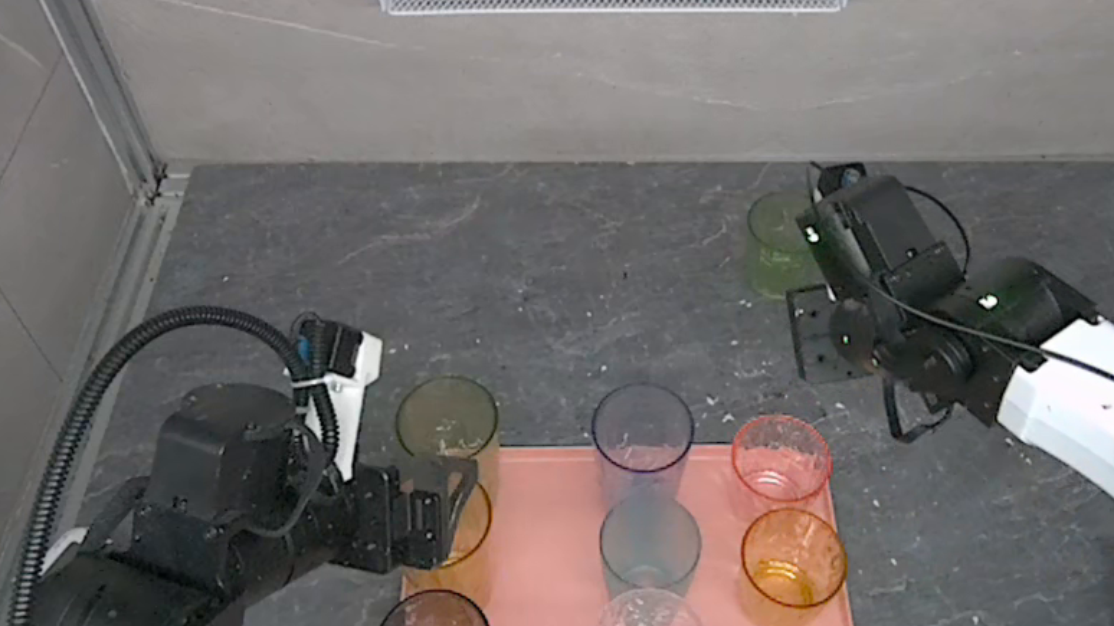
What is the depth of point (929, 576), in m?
0.919
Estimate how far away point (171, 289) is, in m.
1.127
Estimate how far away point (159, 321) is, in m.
0.518
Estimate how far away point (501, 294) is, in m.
1.120
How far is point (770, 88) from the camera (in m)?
1.193
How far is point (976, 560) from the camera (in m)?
0.928
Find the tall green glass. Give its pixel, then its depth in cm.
(458, 415), 88.3 cm
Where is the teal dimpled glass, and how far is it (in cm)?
(649, 543), 88.4 cm
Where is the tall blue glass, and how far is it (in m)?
(644, 431), 0.880 m
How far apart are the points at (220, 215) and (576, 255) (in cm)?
40.9
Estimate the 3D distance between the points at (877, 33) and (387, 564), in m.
0.793
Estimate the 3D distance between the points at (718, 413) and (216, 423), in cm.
60.1
